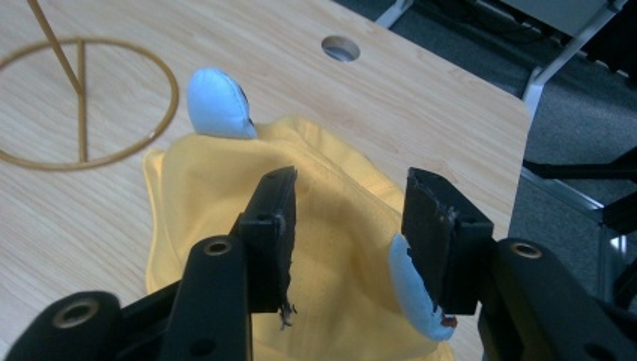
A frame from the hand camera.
* **the surface at (66, 127) distance from viewpoint:** 27.5 cm
* **the surface at (472, 288) distance from viewpoint:** 7.8 cm
* **the surface at (607, 199) distance from viewpoint:** 122.5 cm
* **the surface at (63, 236) distance from viewpoint:** 23.2 cm
* **the surface at (274, 60) distance from viewpoint:** 37.0 cm
* **the surface at (631, 205) distance from viewpoint:** 110.0 cm
* **range to the surface at (107, 59):** 32.1 cm
